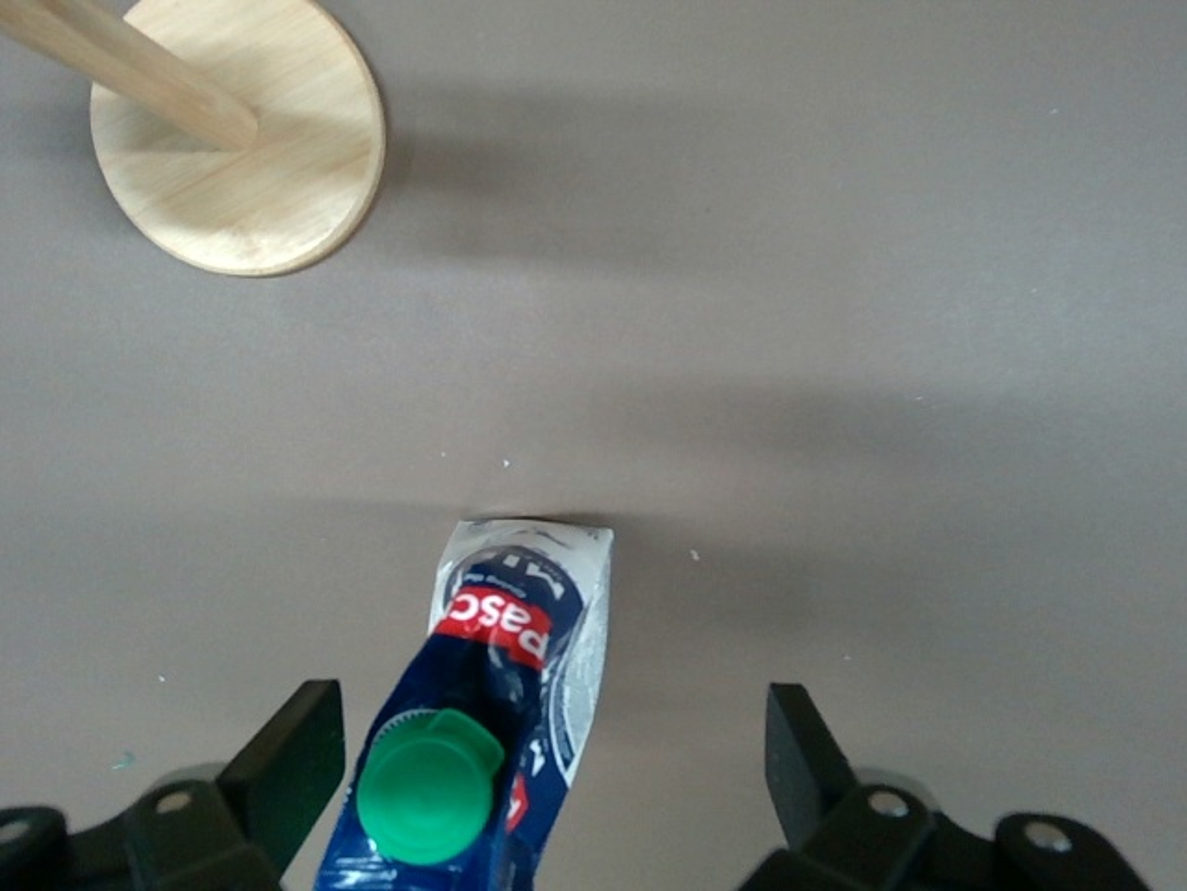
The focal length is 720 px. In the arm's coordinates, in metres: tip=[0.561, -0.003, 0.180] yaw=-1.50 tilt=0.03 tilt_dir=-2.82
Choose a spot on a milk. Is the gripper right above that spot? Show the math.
Milk: at (486, 713)
Where the gripper would land: (561, 663)
Gap right in the picture: about -0.017 m
Gap up in the picture: about 0.000 m
Picture right, in the arm's axes = (cos(yaw), sin(yaw)) = (cos(-1.50), sin(-1.50)) = (0.071, -0.997)
Picture up, in the arm's axes = (-sin(yaw), cos(yaw)) = (0.997, 0.071)
Move = gap right * picture right + gap up * picture up = -0.017 * (0.071, -0.997) + 0.000 * (0.997, 0.071) = (-0.001, 0.017) m
Goal = tip + move = (0.561, -0.003) + (-0.001, 0.017) = (0.560, 0.014) m
Length of the move = sqrt((-0.001)^2 + 0.017^2) = 0.017 m
Lined up (within 0.02 m)? 0.017 < 0.02, so yes
